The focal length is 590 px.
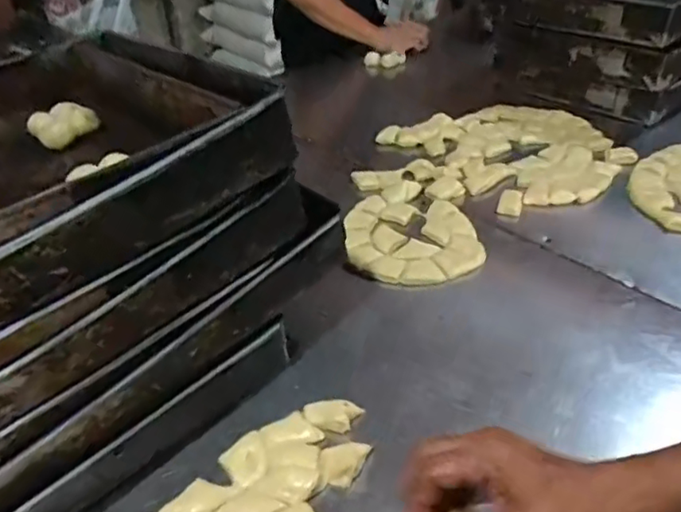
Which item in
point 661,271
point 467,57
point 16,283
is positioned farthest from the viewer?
point 467,57

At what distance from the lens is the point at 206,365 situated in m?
0.56

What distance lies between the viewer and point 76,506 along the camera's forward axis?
518 mm

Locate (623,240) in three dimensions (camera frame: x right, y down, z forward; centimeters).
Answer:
(36.7, -2.0, 75.0)

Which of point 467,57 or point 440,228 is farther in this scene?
point 467,57

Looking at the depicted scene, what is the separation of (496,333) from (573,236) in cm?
21.3

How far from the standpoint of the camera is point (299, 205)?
0.56 m

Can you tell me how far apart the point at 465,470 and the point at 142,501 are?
1.121 feet

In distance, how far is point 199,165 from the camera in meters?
0.45

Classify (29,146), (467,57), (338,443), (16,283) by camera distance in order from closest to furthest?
(16,283), (338,443), (29,146), (467,57)

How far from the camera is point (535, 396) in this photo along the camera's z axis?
0.58 metres

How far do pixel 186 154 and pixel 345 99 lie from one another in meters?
0.95

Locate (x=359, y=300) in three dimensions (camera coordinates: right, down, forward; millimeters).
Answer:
(23, 52, 685)

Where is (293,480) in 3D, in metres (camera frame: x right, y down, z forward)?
(-0.041, 0.200, 0.527)

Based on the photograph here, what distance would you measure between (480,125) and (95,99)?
0.64m

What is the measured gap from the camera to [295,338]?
647mm

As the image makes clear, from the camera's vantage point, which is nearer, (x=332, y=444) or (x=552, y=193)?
(x=332, y=444)

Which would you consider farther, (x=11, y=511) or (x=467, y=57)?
(x=467, y=57)

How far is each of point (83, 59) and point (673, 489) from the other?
0.67 meters

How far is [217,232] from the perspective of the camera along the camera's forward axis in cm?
49.2

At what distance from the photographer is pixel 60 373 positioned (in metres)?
0.44

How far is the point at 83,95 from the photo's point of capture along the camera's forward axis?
64.2 centimetres

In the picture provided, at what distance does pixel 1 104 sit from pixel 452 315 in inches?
21.25
